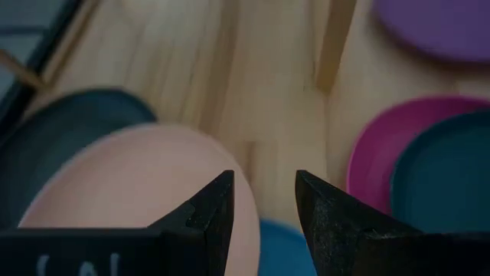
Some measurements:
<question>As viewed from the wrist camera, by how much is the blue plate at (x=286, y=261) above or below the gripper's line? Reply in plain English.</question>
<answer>It's 105 millimeters down.</answer>
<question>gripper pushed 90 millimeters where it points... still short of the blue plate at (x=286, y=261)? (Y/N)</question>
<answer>N.</answer>
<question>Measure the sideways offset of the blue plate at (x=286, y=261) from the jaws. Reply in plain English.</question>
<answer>That's 22 millimeters to the right.</answer>
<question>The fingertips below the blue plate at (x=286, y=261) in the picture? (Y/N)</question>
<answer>N.</answer>
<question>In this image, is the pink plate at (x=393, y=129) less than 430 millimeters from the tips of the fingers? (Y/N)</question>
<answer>Y.</answer>
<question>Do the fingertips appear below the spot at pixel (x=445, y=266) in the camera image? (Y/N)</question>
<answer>N.</answer>
